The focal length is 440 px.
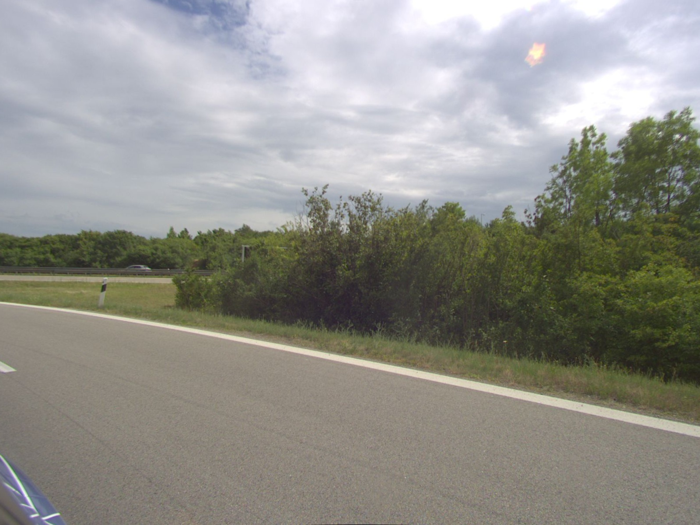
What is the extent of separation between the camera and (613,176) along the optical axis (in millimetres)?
13969

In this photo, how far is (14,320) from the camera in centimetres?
1263

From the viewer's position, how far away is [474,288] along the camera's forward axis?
12.4 m

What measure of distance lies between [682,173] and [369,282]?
37.2 feet

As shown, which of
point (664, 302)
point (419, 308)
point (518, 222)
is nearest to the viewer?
point (664, 302)

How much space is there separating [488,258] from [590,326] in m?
3.34

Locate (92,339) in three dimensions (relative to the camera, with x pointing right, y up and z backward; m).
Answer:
(-5.21, -1.52, -9.01)

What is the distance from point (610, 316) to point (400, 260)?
6.42 metres

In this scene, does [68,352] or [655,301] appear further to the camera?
[655,301]

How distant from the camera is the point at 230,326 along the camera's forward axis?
1066cm

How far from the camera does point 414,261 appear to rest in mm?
13250

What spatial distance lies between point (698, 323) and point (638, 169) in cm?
692

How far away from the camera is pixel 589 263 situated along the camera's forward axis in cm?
1246

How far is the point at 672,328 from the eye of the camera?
342 inches

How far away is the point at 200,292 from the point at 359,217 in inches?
454

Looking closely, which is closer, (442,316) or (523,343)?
(523,343)

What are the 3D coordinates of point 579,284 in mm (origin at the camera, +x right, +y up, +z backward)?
(6318, -587, -11820)

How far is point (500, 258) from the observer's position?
14.9 metres

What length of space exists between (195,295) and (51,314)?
34.6 ft

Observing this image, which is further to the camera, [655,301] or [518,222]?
[518,222]

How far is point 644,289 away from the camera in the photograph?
433 inches

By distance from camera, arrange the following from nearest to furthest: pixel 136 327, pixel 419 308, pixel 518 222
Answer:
1. pixel 136 327
2. pixel 419 308
3. pixel 518 222

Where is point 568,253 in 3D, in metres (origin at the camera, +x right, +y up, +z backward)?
(5.78, 0.23, -11.38)
